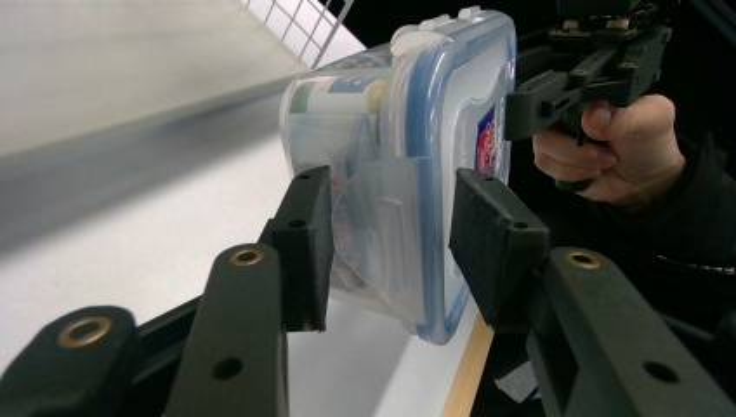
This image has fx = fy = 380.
### Depth ordering question: the spot at pixel (417, 157) in front of the surface at (445, 367) relative to the camera? Return a boolean.
true

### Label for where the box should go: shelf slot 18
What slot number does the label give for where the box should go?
Slot 18

### Is it the surface at (7, 280) or the surface at (410, 99) that's closer to the camera?
Going with the surface at (410, 99).

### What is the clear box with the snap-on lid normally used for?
It is normally used for storing food or small items.

### Which object has the greater depth, the surface at (419, 172) or the surface at (209, 37)?
The farther one is the surface at (209, 37).

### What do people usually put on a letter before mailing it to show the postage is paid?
A postage stamp

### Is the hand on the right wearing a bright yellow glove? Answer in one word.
No

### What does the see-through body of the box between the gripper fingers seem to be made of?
It seems to be made of clear plastic.

